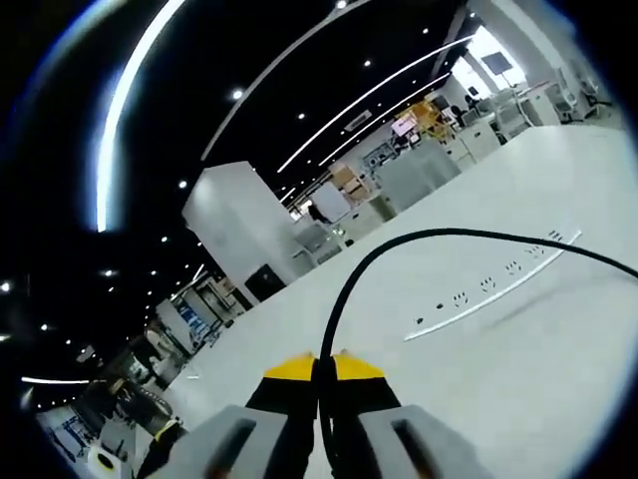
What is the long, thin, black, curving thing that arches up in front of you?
It is a black cable.
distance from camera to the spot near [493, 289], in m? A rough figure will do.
0.19 m.
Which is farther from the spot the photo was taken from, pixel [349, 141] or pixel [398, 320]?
Pixel [349, 141].
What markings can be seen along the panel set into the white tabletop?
A row of dark socket holes
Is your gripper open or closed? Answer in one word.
Closed
